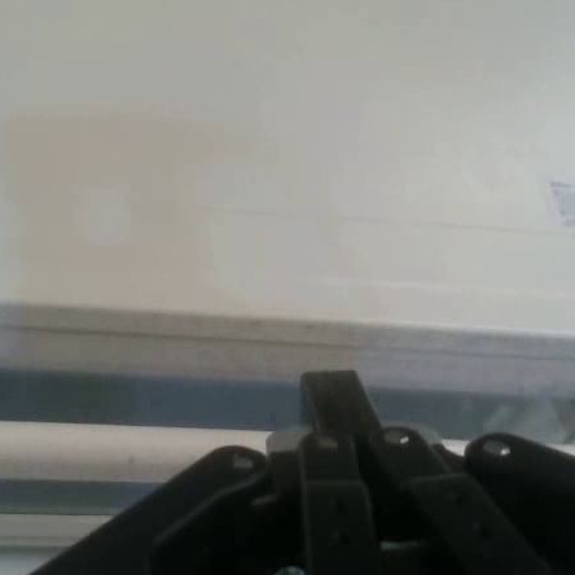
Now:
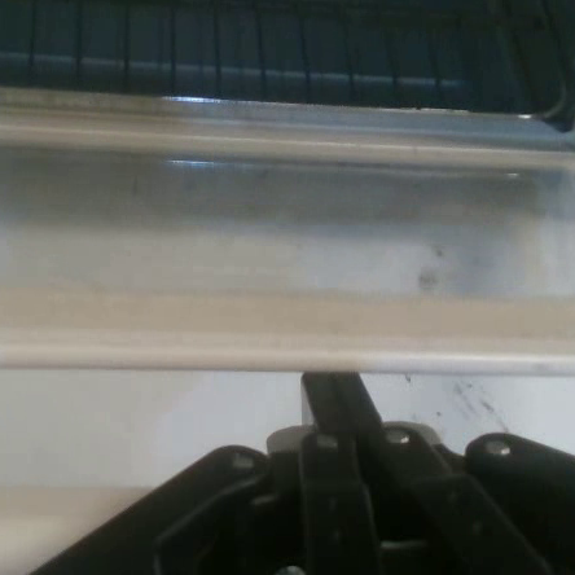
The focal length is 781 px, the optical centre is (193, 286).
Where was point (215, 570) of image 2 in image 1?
moved
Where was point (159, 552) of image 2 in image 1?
on the gripper
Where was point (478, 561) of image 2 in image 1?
on the gripper
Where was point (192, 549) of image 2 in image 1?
on the gripper
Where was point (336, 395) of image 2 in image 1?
on the gripper
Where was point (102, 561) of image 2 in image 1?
on the gripper
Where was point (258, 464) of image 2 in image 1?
on the gripper
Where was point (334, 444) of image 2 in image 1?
on the gripper
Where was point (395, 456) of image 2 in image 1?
on the gripper
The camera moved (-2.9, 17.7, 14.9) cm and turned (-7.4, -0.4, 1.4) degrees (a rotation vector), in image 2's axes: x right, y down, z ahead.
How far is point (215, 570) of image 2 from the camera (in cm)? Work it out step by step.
In image 1: it moved, so can't triangulate
Depth ≈ 12.7 cm
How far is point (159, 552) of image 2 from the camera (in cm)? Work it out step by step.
In image 1: it moves with the camera, so can't triangulate
Depth ≈ 10.8 cm
